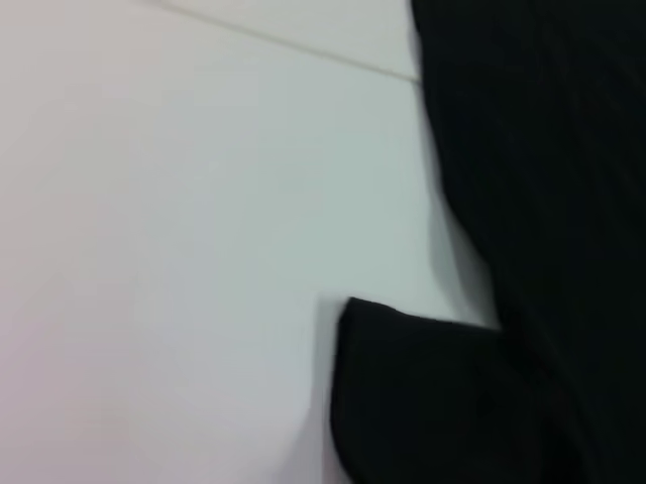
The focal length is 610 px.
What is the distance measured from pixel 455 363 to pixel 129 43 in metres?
0.212

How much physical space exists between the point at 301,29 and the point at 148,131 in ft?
0.382

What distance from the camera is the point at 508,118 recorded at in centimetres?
37.1

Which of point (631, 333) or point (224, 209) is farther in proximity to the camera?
point (631, 333)

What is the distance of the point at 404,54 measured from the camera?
36.9 centimetres

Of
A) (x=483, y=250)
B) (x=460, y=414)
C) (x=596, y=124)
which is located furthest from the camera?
(x=596, y=124)

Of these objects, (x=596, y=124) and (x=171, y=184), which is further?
(x=596, y=124)

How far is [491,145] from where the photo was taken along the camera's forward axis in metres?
0.351

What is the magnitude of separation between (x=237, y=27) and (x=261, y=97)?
0.048m

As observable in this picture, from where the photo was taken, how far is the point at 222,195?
27.0cm

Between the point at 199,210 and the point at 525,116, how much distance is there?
0.222 metres

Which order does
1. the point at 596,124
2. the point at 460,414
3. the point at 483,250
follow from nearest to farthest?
the point at 460,414 < the point at 483,250 < the point at 596,124

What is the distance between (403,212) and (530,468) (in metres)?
0.128

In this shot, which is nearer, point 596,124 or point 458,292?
point 458,292

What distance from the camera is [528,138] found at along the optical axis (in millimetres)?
368

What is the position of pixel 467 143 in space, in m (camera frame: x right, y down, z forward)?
(0.085, -0.058, 0.348)

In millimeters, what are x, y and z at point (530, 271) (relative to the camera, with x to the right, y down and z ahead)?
(108, 13, 312)

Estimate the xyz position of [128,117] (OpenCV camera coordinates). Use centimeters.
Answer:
(-8.2, -5.6, 27.1)

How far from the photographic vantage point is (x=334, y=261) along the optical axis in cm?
27.5

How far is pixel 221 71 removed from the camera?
30.6 centimetres

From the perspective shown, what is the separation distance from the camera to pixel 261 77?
0.315 meters

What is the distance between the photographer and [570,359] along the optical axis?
0.290m

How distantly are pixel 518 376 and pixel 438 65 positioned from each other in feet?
0.640
